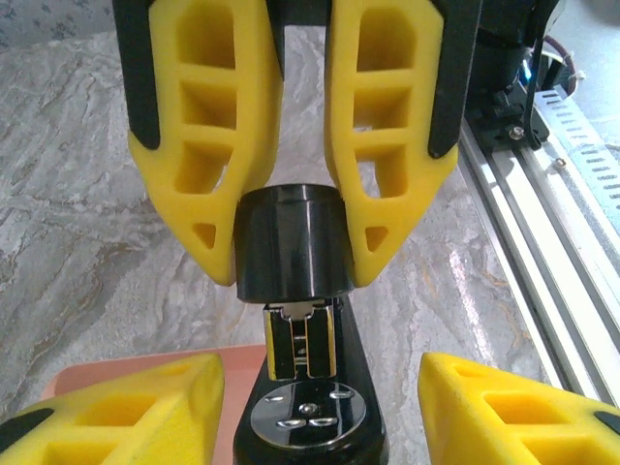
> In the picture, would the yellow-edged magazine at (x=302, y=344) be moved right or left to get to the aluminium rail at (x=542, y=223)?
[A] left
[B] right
[B] right
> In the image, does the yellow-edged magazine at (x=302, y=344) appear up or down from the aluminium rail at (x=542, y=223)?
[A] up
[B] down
[B] down
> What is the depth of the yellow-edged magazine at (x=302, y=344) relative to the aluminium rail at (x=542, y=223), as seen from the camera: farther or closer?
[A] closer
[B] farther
[A] closer
